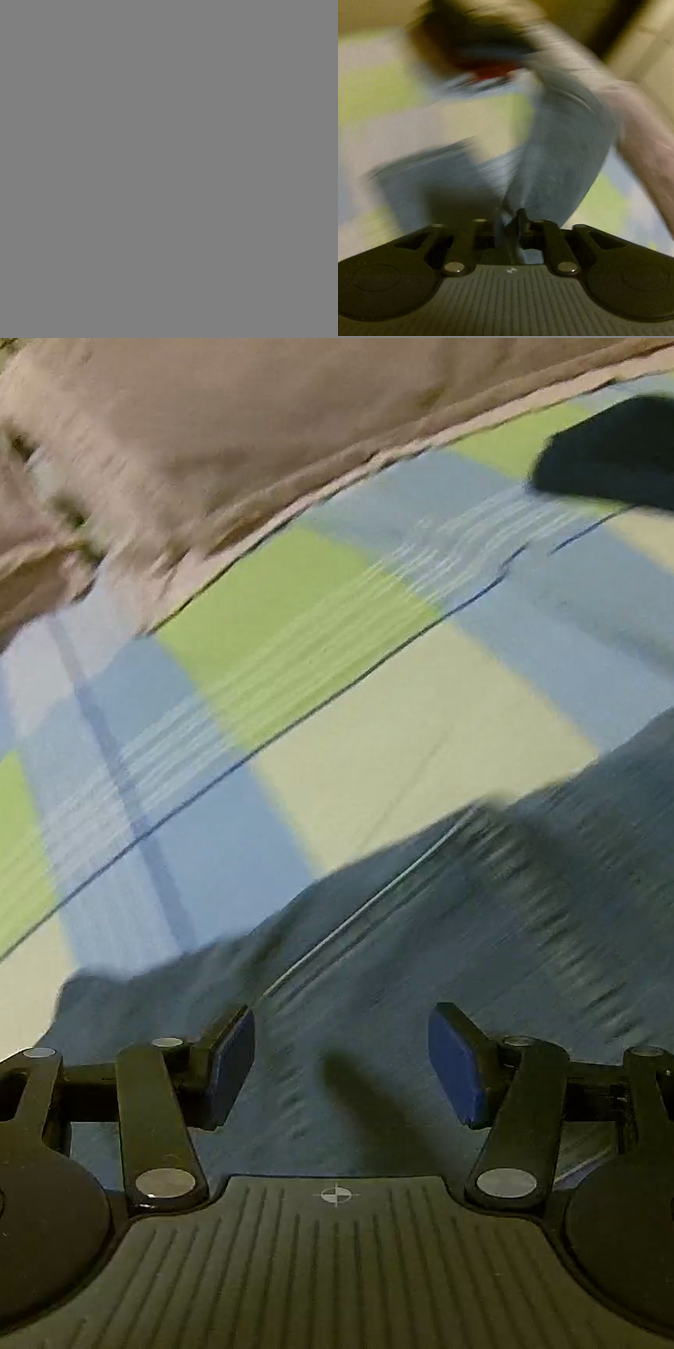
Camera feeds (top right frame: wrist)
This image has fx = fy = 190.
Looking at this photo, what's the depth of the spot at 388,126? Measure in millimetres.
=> About 236 millimetres
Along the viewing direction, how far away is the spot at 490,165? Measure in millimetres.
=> About 280 millimetres
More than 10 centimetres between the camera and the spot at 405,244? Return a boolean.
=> False
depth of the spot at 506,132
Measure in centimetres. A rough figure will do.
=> About 33 centimetres
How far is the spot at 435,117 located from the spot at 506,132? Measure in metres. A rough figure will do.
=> About 0.12 metres
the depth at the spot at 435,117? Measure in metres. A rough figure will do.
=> About 0.28 metres
